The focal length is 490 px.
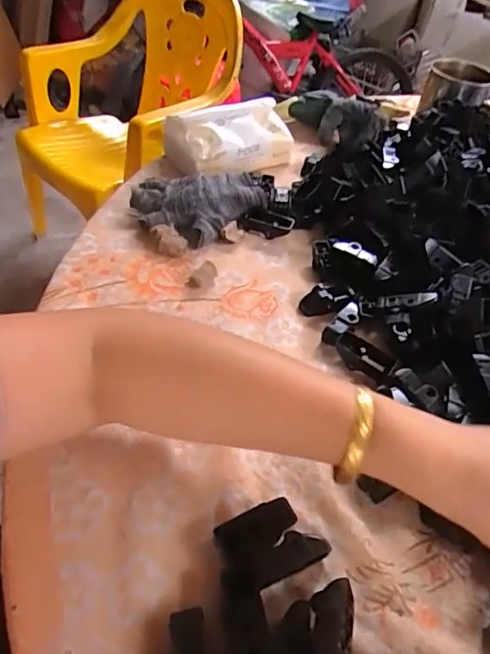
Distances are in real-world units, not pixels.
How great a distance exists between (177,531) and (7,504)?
10.7 centimetres

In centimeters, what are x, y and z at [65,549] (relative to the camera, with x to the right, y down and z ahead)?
(-10.7, 13.2, 29.0)

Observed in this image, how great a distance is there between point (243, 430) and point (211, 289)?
0.197 metres

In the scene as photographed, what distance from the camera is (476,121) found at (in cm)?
62.0

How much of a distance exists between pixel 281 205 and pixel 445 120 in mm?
270

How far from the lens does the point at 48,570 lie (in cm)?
28.1

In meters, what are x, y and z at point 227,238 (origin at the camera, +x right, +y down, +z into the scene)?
(-0.018, -0.090, 0.493)

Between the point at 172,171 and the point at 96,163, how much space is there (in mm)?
733

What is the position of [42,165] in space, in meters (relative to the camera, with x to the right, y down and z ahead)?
(-0.499, -0.399, 1.200)

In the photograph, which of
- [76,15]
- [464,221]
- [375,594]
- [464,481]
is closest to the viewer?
[464,481]

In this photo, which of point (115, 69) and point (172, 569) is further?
point (115, 69)

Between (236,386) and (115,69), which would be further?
(115,69)

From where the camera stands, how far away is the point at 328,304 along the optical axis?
0.438 metres

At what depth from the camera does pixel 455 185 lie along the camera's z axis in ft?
1.575

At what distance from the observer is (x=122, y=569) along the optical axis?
28.5cm

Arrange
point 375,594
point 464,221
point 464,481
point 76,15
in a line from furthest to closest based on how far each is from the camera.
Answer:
point 76,15 → point 464,221 → point 375,594 → point 464,481

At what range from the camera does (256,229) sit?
20.15 inches

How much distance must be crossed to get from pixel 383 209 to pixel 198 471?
31.9 cm

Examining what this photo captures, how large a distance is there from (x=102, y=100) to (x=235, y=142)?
175.8cm

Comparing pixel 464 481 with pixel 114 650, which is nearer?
pixel 464 481

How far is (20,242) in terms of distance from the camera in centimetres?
152.7

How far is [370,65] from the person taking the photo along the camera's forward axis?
2.133m

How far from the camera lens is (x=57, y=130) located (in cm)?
126.9
